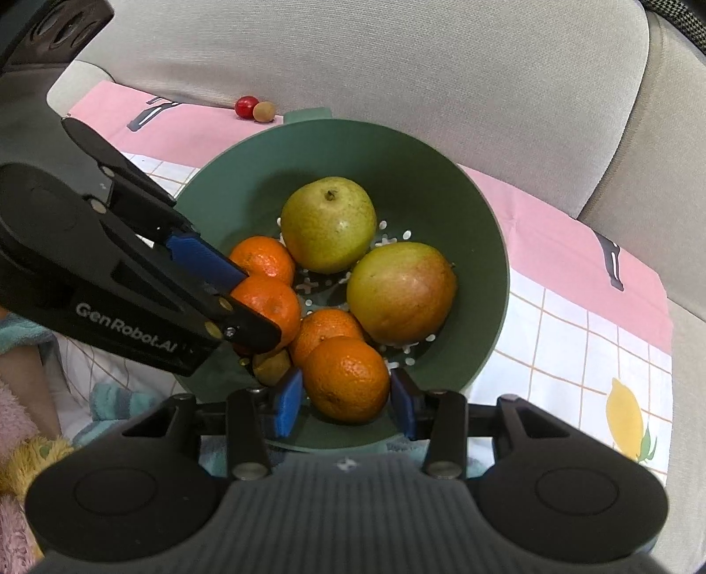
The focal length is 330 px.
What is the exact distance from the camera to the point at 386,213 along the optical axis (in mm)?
232

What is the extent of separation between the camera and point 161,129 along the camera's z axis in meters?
0.299

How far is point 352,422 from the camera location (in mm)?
127

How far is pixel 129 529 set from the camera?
0.033m

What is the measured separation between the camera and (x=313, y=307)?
21.4cm

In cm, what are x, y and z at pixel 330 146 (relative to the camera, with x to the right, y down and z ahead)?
(-1.6, -10.0, 20.0)

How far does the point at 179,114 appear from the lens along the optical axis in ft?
1.047

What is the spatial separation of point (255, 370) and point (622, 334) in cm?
28.6

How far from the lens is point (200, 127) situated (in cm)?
30.2

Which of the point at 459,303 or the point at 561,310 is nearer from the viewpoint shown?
the point at 459,303

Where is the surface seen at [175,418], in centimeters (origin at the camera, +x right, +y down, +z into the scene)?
(-4.6, 3.1, 7.1)

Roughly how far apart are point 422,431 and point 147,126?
429 millimetres

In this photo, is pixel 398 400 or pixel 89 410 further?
pixel 89 410

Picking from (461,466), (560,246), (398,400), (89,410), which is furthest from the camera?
(560,246)

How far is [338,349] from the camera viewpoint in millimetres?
130

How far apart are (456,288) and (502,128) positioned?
193 millimetres

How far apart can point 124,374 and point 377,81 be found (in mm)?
331

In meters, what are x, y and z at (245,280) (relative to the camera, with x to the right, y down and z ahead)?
(-0.060, -0.010, 0.170)

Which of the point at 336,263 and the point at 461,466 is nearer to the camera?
the point at 461,466

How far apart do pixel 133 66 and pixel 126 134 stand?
169 mm

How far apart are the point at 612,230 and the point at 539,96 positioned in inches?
6.50

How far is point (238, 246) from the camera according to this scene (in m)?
0.198

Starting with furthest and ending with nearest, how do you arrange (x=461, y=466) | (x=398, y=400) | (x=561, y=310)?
(x=561, y=310), (x=398, y=400), (x=461, y=466)
